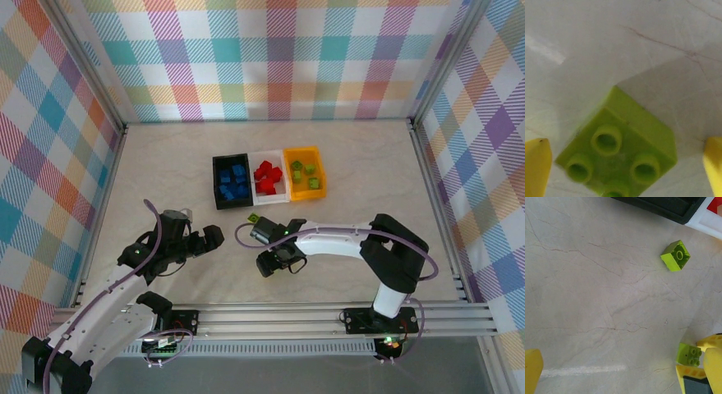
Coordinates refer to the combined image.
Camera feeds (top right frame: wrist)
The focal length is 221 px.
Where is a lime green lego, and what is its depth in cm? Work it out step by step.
Pixel: (618, 155)
Edges: (585, 125), (655, 181)
Size in pixels = √((655 - 585)² + (181 - 125)²) = 90 px
True size ≈ 2.9 cm
Depth = focal length · true size / size in pixels = 221 · 2.9 / 90 = 7.1 cm
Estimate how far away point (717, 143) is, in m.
0.082
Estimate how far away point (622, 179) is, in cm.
7.6
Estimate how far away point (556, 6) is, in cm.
8.2
